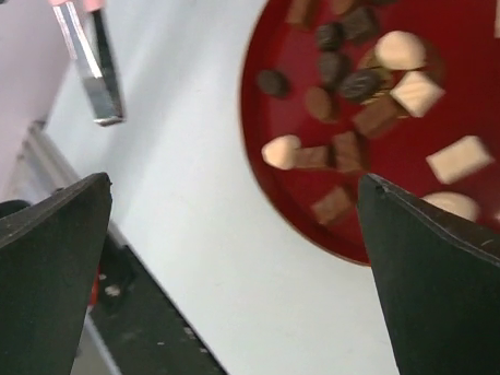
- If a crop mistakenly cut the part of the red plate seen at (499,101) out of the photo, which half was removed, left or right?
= right
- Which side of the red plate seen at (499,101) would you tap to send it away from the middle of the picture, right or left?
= left
